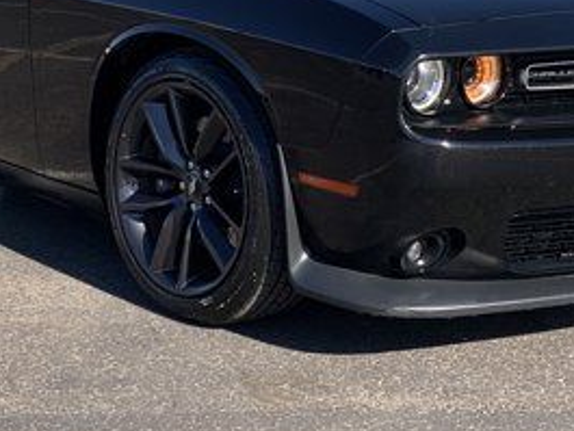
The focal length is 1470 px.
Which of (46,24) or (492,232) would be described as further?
(46,24)

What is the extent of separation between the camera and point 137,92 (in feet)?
12.6

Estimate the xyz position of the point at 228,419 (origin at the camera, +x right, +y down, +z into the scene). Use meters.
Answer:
(-0.13, 0.44, 3.26)

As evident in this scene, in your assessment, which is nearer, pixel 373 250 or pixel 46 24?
pixel 373 250

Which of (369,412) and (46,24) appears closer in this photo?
(369,412)

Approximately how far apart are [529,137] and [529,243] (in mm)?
293

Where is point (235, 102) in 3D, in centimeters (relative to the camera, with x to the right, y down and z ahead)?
(-13, -27, 353)

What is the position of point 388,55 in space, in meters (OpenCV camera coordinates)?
(0.22, -0.35, 3.20)

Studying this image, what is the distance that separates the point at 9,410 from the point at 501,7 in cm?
145

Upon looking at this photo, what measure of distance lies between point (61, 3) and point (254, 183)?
35.2 inches

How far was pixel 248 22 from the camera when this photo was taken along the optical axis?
3.49 metres

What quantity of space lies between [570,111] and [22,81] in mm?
1636

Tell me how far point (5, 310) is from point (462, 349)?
1216 millimetres

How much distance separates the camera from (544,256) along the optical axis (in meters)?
3.54

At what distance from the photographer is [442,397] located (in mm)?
3404

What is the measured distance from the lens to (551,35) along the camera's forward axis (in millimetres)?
3332

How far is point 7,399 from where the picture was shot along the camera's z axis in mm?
3347

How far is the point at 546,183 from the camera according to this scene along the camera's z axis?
334 cm

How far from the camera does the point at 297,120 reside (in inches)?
134

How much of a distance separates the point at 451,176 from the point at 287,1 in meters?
0.58

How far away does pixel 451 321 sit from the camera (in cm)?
391
